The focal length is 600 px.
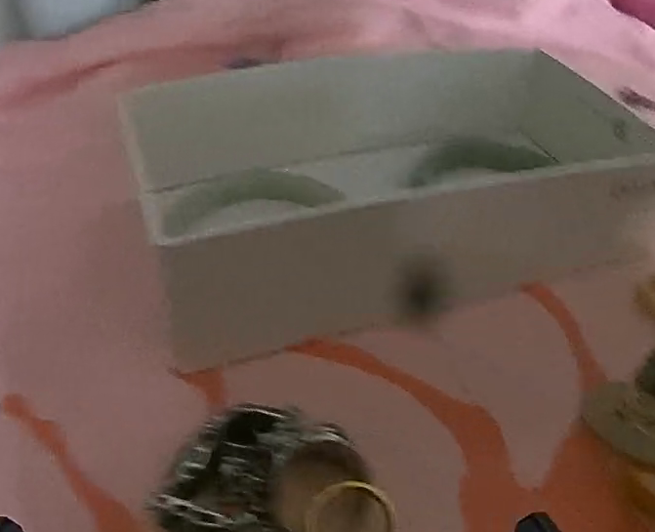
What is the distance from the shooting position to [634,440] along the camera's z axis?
14.3cm

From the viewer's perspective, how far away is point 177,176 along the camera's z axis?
0.742ft

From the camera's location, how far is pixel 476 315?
0.615ft

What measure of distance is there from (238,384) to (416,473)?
55mm

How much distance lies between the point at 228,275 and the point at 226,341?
0.076 ft

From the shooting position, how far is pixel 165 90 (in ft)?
0.671

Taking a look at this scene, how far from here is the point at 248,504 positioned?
5.10 inches

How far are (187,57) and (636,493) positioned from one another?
0.894 feet

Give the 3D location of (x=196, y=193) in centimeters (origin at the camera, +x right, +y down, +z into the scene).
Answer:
(-4.9, -2.8, 22.2)

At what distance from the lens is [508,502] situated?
139 millimetres

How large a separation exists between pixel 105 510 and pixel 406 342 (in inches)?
3.86

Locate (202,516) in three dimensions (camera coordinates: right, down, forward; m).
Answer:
(-0.028, 0.057, 0.126)

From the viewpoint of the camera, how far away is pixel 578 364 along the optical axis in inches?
6.85

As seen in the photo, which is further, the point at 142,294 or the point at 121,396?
the point at 142,294

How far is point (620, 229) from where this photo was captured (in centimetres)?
19.9

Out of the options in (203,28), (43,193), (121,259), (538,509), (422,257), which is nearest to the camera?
(538,509)

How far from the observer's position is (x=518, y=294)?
0.196 meters

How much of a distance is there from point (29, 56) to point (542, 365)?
26.6 centimetres

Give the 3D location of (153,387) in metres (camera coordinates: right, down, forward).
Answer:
(-0.049, 0.034, 0.161)

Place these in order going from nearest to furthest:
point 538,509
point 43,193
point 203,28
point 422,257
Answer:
point 538,509 → point 422,257 → point 43,193 → point 203,28

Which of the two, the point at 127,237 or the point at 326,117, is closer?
the point at 127,237

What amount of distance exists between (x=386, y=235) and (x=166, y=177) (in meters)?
0.104
